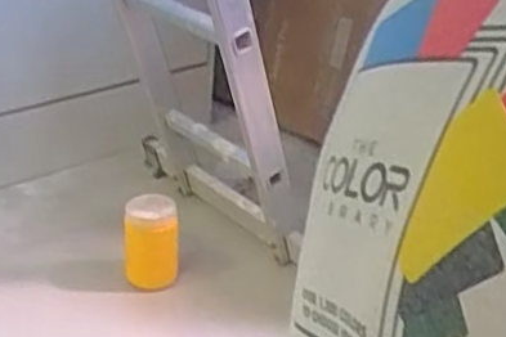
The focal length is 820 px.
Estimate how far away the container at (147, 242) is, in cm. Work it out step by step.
Edge pixels: (151, 193), (151, 291)
Actual span ≈ 17.9 cm
Apparent span = 291 - 193 = 98 px
Distance from the camera = focal length * actual span / apparent span = 820 * 17.9 / 98 = 149.8 cm
